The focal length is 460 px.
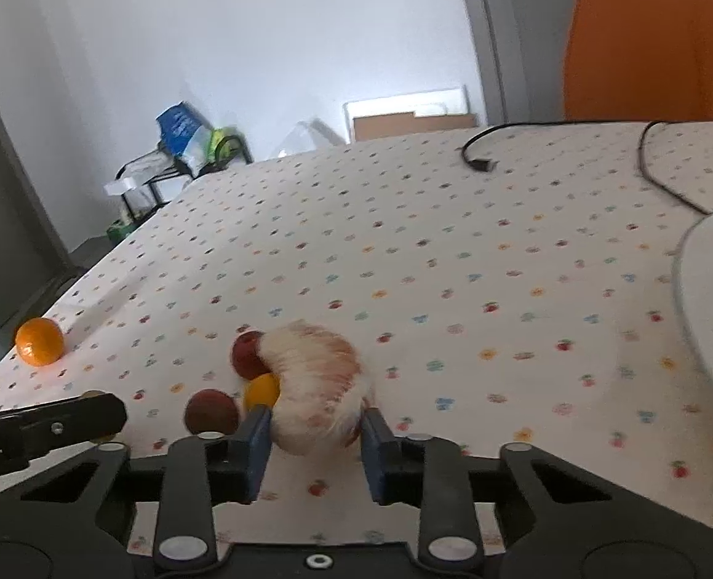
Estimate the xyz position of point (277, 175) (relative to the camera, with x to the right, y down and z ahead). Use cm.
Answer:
(-8.4, -12.5, 48.7)

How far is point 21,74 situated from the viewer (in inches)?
70.06

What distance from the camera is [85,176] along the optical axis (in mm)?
2185

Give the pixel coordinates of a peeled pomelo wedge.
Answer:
(315, 392)

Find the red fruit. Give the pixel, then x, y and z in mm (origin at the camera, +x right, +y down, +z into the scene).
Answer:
(246, 352), at (-54, 31, 223)

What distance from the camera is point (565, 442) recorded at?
157mm

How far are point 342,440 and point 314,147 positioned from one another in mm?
1553

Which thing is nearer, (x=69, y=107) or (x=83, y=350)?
(x=83, y=350)

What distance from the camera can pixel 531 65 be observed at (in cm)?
137.0

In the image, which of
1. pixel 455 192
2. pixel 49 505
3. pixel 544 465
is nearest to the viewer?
pixel 49 505

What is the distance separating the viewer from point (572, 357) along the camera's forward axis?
189 millimetres

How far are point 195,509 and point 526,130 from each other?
46.1 cm

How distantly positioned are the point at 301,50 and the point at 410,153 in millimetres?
1401

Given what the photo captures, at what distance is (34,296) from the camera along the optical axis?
7.257 ft

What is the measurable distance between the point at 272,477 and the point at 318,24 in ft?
5.56

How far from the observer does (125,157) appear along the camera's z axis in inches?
81.26

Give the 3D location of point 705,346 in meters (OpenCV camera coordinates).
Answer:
(0.128, 0.019, 0.131)

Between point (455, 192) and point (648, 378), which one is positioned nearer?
point (648, 378)

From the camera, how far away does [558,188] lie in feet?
1.04
